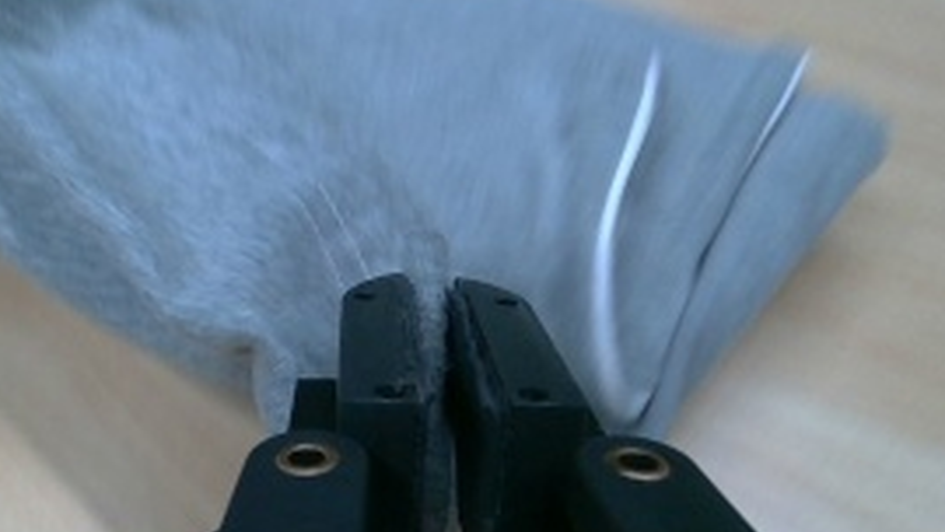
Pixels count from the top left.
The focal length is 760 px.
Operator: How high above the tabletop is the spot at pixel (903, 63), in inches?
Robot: It's 0.0 inches up.
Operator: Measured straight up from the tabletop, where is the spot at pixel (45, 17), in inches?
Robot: It's 2.7 inches up.
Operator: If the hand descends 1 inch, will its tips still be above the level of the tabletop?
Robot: yes
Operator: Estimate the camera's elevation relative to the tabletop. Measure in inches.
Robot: It's 6.3 inches up.
